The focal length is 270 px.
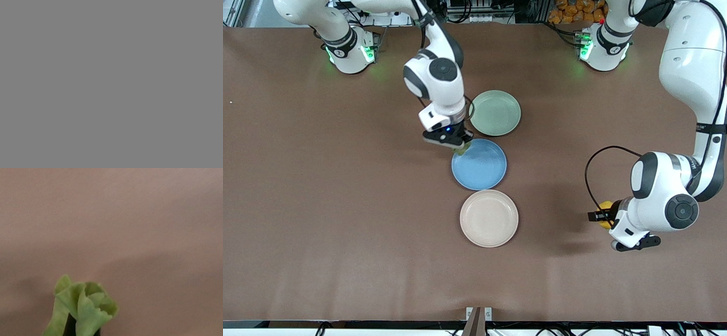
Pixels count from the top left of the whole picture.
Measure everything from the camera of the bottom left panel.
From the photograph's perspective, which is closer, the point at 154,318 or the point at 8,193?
the point at 8,193

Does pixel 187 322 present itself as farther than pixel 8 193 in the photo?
Yes

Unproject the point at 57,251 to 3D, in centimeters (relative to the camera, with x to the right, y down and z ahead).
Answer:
(-4.6, -0.1, 23.3)

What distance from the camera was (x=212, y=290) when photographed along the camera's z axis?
24.8 centimetres

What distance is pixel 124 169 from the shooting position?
0.748 feet

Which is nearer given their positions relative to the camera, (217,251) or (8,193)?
(8,193)

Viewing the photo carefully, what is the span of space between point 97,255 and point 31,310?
74 millimetres

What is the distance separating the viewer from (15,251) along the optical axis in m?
0.231

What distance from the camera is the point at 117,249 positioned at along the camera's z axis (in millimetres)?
237

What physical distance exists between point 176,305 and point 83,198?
0.405 feet

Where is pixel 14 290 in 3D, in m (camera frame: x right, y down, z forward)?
(-0.083, 0.032, 0.235)

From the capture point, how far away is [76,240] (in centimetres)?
23.3

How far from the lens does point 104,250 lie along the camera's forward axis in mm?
236

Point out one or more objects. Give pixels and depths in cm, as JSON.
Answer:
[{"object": "crumpled pale-green lettuce", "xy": [82, 309], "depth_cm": 14.4}]

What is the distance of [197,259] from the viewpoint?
0.798ft

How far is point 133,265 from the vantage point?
0.240 m

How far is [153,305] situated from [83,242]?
82 millimetres

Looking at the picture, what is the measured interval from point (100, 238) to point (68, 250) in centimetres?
3.0
